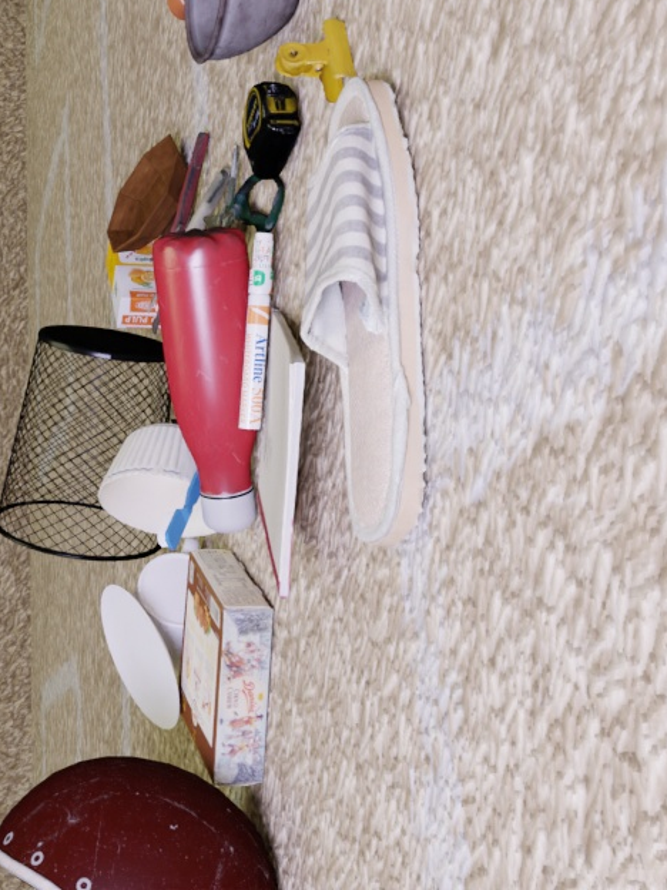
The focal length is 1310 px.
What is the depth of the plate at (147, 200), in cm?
134.4
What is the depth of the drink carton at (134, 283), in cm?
141.9
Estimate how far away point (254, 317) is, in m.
0.97
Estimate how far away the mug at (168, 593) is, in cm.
119.6
